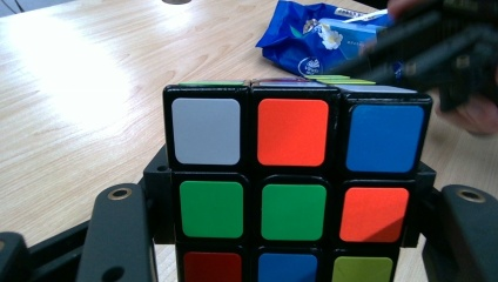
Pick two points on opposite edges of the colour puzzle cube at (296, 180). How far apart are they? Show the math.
True size: about 6.6 cm
Opposite edges: (172, 180), (415, 180)
Size in pixels = 415 - 172 = 243 px
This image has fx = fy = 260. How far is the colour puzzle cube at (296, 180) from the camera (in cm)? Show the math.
Depth = focal length * true size / size in pixels = 260 * 6.6 / 243 = 7.1 cm
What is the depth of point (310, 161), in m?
0.07
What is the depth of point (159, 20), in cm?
36.1
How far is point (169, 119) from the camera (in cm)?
6.9
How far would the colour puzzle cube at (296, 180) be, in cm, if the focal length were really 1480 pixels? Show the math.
Depth = focal length * true size / size in pixels = 1480 * 6.6 / 243 = 40.2 cm
